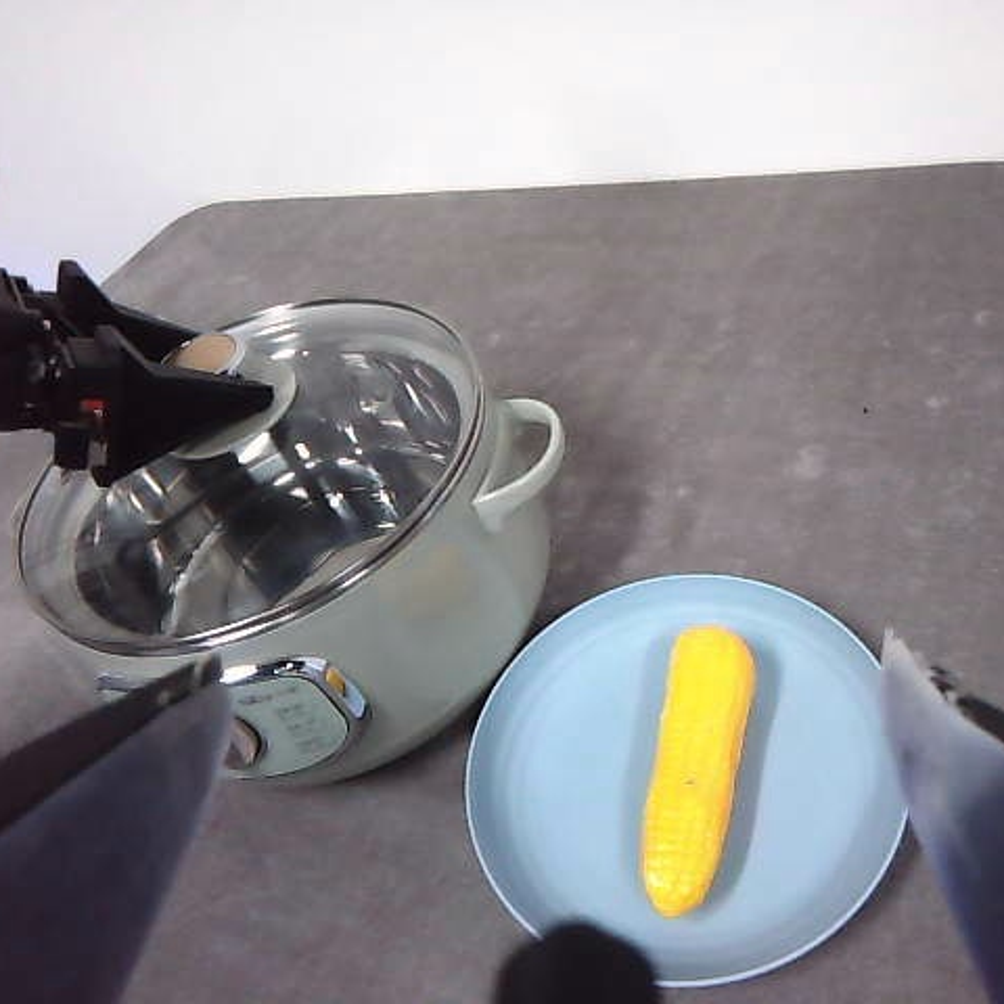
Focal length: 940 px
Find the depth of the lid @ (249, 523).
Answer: approximately 55.8 cm
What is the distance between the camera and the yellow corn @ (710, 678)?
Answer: approximately 42.8 cm
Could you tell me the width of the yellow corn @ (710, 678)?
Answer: approximately 3.5 cm
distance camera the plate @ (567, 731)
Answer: approximately 46.5 cm
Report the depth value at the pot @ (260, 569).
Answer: approximately 55.8 cm
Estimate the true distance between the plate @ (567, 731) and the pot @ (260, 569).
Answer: approximately 21.6 cm
